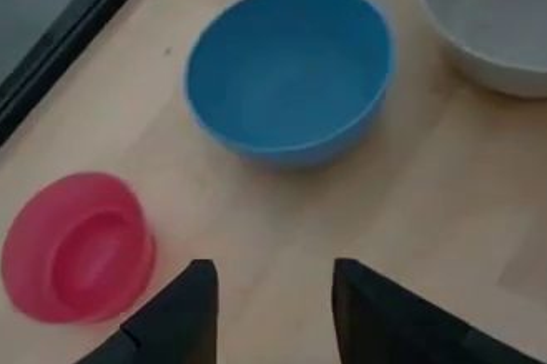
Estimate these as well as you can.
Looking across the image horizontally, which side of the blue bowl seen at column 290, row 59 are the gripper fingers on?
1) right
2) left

2

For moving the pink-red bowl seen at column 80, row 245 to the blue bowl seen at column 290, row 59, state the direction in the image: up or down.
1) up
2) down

1

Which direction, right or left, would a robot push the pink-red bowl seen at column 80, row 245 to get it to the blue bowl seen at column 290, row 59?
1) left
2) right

2

